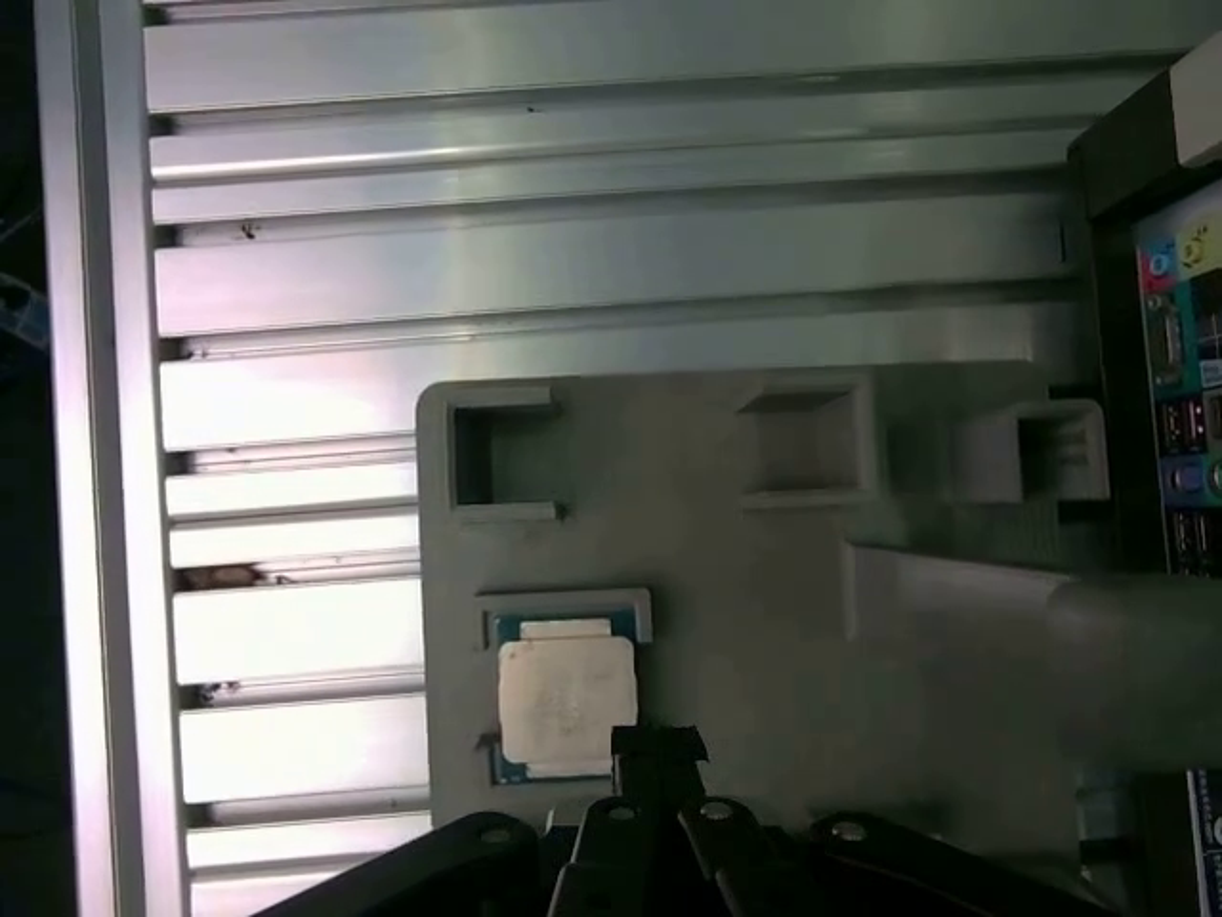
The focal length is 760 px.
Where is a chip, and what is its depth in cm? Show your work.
Location: (566, 705)
Opposite edges: (498, 688), (634, 685)
Apparent size = sqrt((634 - 498)^2 + (688 - 685)^2) = 136 px
True size ≈ 4.2 cm
Distance from the camera = focal length * true size / apparent size = 760 * 4.2 / 136 = 23.5 cm
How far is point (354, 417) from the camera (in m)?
0.26
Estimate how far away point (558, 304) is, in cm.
26.3
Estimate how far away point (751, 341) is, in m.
0.26
